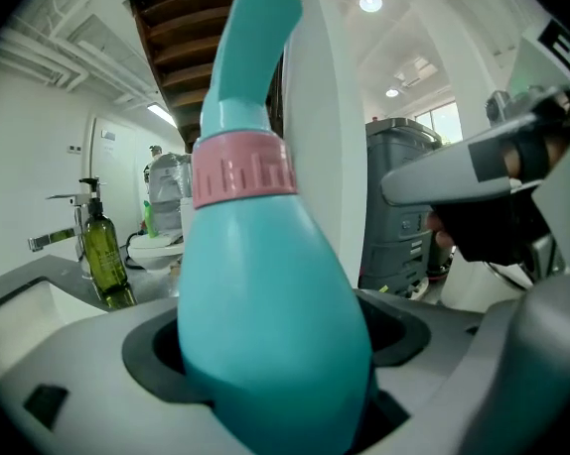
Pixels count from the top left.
Ranking pixel 410,145 and pixel 177,138 by depth, the farther comes out as pixel 177,138.
The camera sees pixel 167,247 at a depth of 77.0 cm.
Pixel 328,166 and pixel 167,247 are 97.3 cm apart.
The nearer to the camera, of pixel 337,100 and pixel 328,166, is pixel 337,100.
Measured point to point, pixel 337,100 and pixel 385,246 are 63.7 cm apart.
In camera coordinates, pixel 385,246 has a depth of 62.1 cm.
Pixel 198,118 appears at a camera distance of 143.1 cm.
